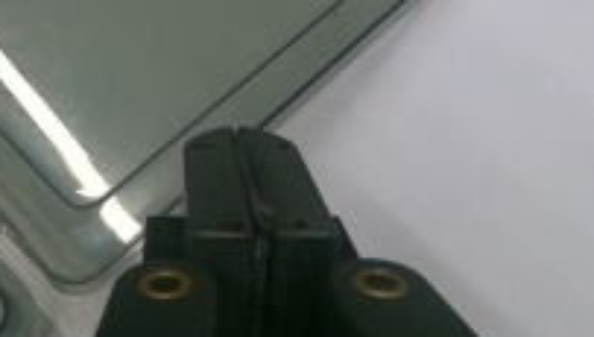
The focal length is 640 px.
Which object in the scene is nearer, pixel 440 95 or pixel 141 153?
pixel 141 153

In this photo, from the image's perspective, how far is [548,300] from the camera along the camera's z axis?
6.28 inches

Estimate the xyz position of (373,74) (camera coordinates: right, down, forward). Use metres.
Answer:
(0.019, -0.024, 0.170)

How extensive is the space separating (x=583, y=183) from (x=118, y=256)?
0.11 m

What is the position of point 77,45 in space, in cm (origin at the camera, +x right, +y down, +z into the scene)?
(-5.6, -3.1, 15.5)

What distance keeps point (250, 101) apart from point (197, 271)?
0.295ft

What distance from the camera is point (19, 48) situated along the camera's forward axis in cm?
15.1

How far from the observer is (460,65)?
0.17 m

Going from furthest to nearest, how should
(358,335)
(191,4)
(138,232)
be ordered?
(191,4) > (138,232) > (358,335)

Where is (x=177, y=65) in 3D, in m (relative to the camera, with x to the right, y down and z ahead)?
(-0.031, -0.026, 0.158)

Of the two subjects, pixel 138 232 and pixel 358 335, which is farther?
pixel 138 232

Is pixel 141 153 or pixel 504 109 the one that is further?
pixel 504 109

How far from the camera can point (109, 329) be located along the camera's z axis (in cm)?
6.2

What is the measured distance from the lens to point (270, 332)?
3.17 inches

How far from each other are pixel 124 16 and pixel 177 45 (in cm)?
1.6

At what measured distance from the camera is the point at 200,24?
0.16 m

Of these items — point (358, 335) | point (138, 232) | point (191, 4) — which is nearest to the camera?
point (358, 335)

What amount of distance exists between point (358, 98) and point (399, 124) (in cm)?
1.2

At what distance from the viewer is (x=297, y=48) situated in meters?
0.17

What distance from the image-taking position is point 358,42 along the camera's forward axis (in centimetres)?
16.7

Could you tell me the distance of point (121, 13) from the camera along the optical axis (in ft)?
0.52

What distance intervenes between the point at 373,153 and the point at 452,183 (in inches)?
0.79

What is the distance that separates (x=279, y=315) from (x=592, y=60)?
5.33 inches
